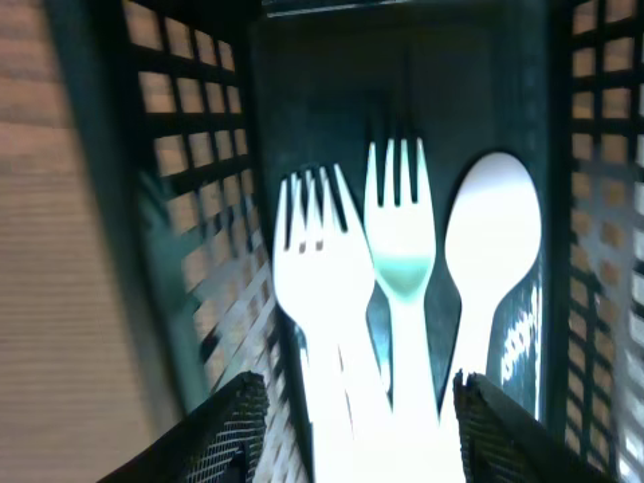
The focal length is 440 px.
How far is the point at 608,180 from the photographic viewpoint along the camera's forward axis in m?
0.125

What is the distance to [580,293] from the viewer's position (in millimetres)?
148

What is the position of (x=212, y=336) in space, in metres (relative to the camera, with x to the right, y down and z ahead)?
(-0.027, 0.024, 0.112)

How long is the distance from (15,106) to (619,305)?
0.215 m

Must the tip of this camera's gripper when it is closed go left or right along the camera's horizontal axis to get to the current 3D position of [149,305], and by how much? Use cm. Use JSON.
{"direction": "left", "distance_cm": 4.1}

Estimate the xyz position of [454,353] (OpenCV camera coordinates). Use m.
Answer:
(0.054, 0.045, 0.173)

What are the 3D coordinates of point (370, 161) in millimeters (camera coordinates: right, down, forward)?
(18, -29, 156)

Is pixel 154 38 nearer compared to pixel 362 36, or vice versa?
pixel 154 38

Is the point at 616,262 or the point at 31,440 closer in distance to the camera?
the point at 616,262

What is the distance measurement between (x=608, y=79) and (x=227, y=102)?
0.111 m

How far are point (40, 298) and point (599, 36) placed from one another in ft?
0.719

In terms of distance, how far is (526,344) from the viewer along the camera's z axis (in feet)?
0.561

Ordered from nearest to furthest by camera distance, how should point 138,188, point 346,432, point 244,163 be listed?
point 138,188
point 244,163
point 346,432

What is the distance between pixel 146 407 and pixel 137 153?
0.474 feet

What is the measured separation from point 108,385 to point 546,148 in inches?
7.87

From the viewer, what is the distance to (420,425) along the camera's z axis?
182mm

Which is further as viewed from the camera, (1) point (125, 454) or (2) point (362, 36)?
(1) point (125, 454)

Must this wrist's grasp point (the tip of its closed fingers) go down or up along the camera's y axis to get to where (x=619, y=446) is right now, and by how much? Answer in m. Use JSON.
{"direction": "down", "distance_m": 0.034}

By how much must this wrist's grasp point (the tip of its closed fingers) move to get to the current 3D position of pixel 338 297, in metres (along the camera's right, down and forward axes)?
(0.000, -0.013, 0.071)

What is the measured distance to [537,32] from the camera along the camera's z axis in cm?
14.1

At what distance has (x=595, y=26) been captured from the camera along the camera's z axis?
0.122 meters

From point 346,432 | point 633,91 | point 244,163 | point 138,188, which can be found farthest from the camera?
point 346,432

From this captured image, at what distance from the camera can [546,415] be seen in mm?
177

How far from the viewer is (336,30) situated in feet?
0.479

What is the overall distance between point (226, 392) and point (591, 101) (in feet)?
0.434

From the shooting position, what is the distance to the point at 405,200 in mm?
158

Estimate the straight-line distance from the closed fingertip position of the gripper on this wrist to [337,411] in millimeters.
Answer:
95
